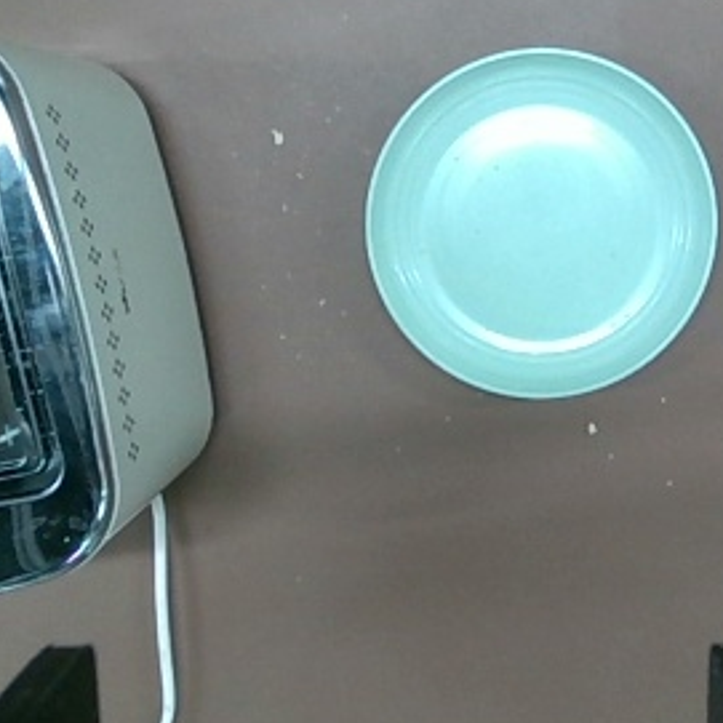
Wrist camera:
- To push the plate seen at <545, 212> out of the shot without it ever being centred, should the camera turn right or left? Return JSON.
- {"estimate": "left"}
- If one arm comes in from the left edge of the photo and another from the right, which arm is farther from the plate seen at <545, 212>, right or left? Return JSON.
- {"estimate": "left"}
